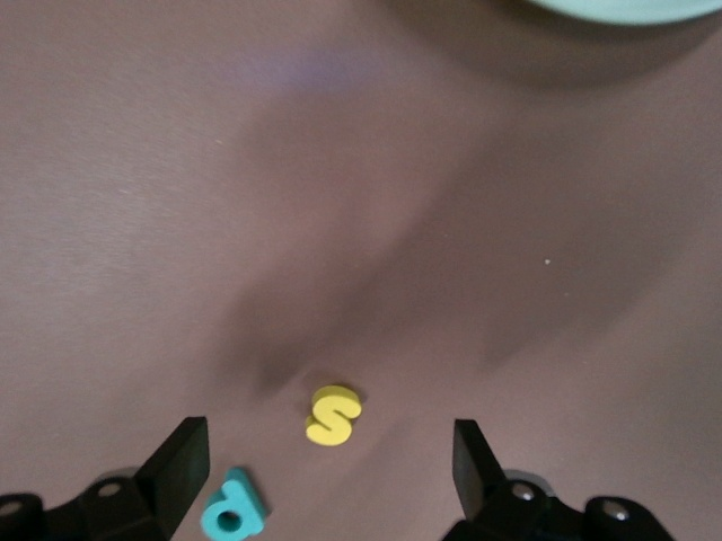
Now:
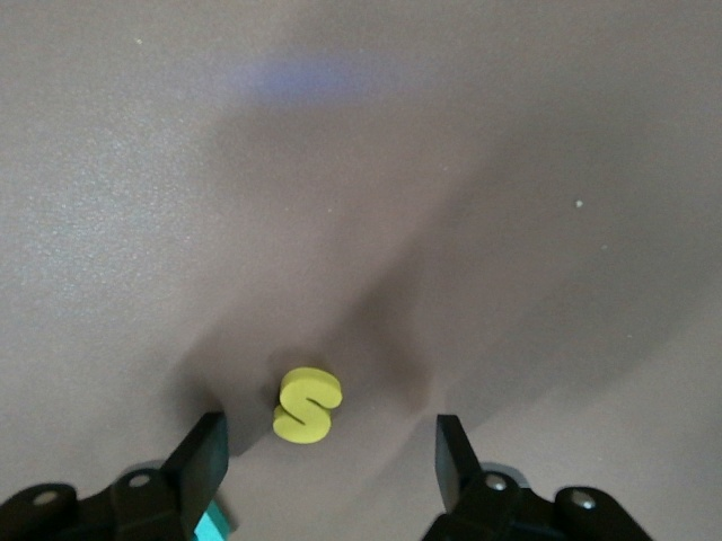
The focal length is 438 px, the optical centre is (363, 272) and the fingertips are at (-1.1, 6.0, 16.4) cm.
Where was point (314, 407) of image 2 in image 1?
[339, 417]
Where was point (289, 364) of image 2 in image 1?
[319, 382]
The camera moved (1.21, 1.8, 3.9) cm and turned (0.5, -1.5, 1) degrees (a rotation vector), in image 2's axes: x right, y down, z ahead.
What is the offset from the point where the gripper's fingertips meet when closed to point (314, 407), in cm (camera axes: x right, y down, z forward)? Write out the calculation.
In image 1: (339, 417)
Lens distortion: small
With the camera's turn undone = (339, 417) rotated by (-0.5, 1.5, -1) degrees = (353, 421)
Parallax in x = 353 - 314 = 39 px
Pixels from centre = 353 - 363 = -10 px
Depth = (focal length · move right - pixels from centre · move ahead) / parallax = (438 · 1.21 - (-10) · 3.9) / 39 = (529.98 - (-39)) / 39 = 568.98 / 39 = 14.6 cm
Right of the camera = (x - centre x) · depth / focal length = (314 - 363) · 14.6 / 438 = -1.6 cm
Down from the camera = (y - centre y) · depth / focal length = (407 - 272) · 14.6 / 438 = 4.5 cm
Offset = (right, down, depth) - fingertips = (-1.6, 4.5, 14.6) - (-1.1, 6.0, 16.4) = (-0.5, -1.5, -1.8) cm
If I closed now, would that point be between the fingertips? maybe
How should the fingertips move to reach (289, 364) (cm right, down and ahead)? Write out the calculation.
In image 1: (319, 382)
Lens distortion: small
With the camera's turn undone = (319, 382) rotated by (-0.5, 1.5, -1) degrees = (332, 386)
Parallax in x = 332 - 289 = 43 px
Pixels from centre = 332 - 363 = -31 px
Depth = (focal length · move right - pixels from centre · move ahead) / parallax = (438 · 1.21 - (-31) · 3.9) / 43 = (529.98 - (-120.9)) / 43 = 650.88 / 43 = 15.1 cm
Right of the camera = (x - centre x) · depth / focal length = (289 - 363) · 15.1 / 438 = -2.6 cm
Down from the camera = (y - centre y) · depth / focal length = (364 - 272) · 15.1 / 438 = 3.2 cm
Offset = (right, down, depth) - fingertips = (-2.6, 3.2, 15.1) - (-1.1, 6.0, 16.4) = (-1.5, -2.8, -1.3) cm
If I closed now, would that point be between the fingertips? no
